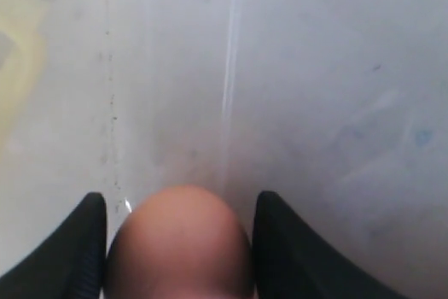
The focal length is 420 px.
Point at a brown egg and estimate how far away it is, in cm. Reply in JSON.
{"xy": [180, 275], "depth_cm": 10.1}
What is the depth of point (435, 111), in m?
0.102
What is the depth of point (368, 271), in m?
0.127
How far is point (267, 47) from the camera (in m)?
0.110
